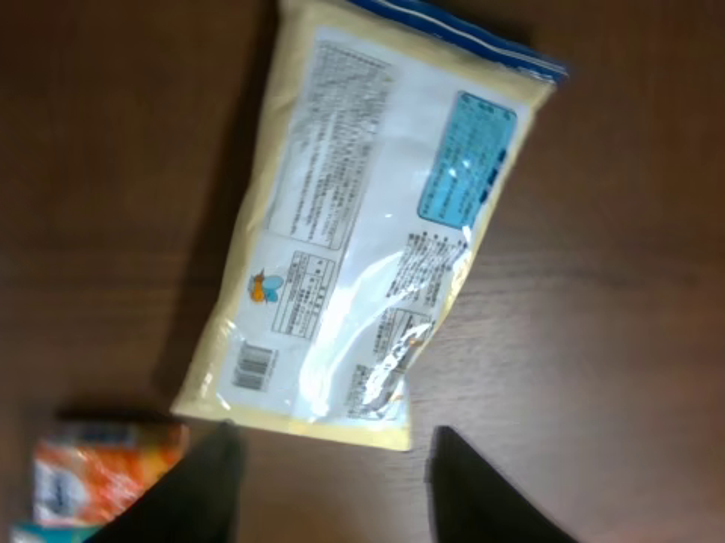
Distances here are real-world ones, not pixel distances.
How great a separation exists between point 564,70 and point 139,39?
0.668 ft

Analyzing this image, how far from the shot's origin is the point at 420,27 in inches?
8.48

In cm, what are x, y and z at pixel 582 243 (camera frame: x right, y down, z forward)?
(13.0, -1.7, 29.8)

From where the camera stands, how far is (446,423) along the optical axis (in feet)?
1.060

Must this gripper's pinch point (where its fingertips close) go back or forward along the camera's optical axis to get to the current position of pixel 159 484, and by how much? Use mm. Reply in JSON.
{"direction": "back", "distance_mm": 28}

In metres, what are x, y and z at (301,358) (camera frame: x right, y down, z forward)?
(-0.031, 0.044, 0.246)

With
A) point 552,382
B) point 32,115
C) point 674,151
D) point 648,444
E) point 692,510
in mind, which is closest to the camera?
point 32,115

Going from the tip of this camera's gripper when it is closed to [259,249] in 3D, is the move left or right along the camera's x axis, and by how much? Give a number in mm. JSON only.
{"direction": "left", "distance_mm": 42}

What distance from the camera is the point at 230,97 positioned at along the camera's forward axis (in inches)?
8.84

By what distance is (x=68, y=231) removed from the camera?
0.746ft

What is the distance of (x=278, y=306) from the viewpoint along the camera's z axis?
23.4 cm

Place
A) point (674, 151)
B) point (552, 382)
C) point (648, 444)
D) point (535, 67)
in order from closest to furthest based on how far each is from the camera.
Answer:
point (535, 67), point (674, 151), point (552, 382), point (648, 444)

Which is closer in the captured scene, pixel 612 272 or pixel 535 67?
pixel 535 67

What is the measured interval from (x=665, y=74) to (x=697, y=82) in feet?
0.071

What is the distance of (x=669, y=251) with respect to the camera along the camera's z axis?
31.6 centimetres

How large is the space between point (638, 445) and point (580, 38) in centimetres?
29.0

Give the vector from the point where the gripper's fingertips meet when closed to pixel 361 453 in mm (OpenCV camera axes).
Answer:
(5, 82, 221)

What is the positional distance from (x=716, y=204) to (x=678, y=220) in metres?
0.026

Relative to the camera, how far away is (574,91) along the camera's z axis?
0.264 metres

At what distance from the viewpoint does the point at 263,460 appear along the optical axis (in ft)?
0.985

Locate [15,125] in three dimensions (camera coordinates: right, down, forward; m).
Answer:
(-0.154, -0.065, 0.207)

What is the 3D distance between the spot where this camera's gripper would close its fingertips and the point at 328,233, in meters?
0.142

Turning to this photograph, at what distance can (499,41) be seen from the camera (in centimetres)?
23.0

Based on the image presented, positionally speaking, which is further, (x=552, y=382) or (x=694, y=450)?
(x=694, y=450)

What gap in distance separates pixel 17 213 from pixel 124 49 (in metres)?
0.092

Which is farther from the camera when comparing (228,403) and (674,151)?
(674,151)

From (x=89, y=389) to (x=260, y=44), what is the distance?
201 millimetres
